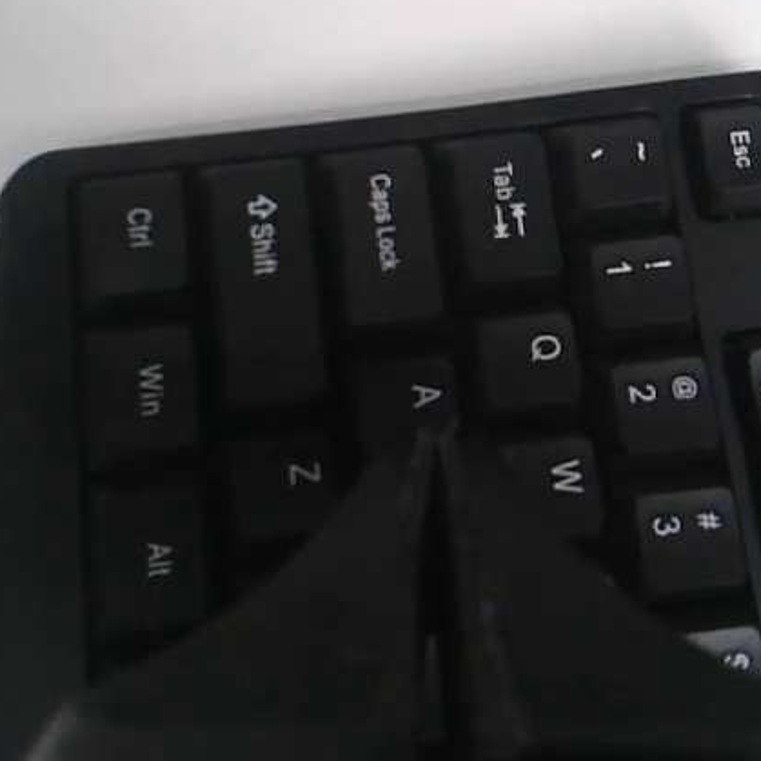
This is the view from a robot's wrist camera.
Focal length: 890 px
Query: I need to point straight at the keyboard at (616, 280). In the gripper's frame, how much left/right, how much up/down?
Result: It's 28 mm right and 27 mm up in the gripper's frame.
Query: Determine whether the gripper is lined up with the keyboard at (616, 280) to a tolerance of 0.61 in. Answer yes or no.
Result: No
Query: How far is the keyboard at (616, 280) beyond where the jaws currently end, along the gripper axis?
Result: Roughly 28 mm ahead of the tips.
